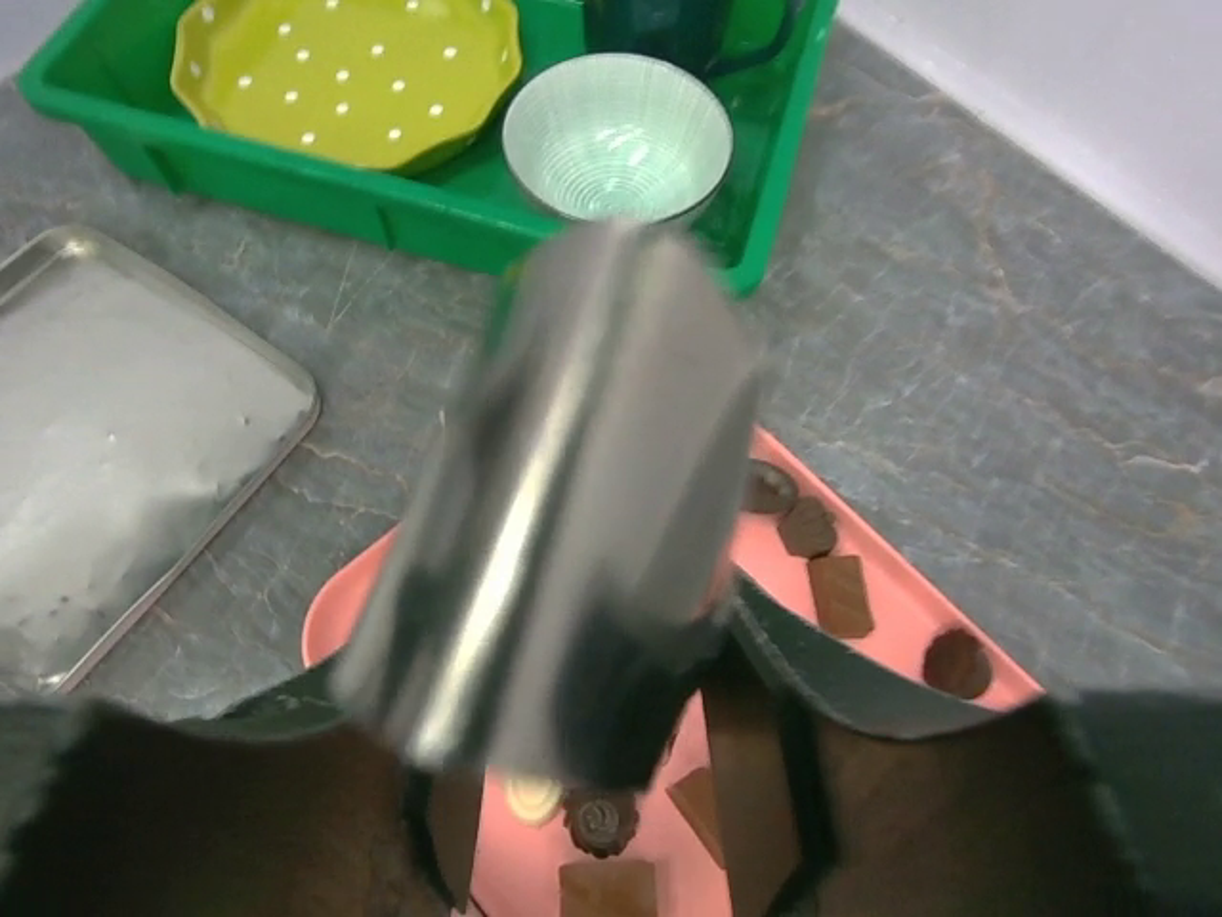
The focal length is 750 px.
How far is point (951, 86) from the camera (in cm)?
47.1
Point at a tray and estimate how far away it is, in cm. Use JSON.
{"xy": [100, 77], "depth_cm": 38.8}
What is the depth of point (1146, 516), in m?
0.356
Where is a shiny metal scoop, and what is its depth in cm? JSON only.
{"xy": [541, 621], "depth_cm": 8.2}
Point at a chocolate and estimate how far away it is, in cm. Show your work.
Position in the image: (808, 526)
Endpoints: (788, 552), (830, 510)
Apparent span = sqrt((830 - 788)**2 + (552 - 510)**2) = 59 px
Real span ~ 2.6 cm
Depth = focal length * real span / apparent span = 750 * 2.6 / 59 = 33.1 cm
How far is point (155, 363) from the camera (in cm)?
36.4
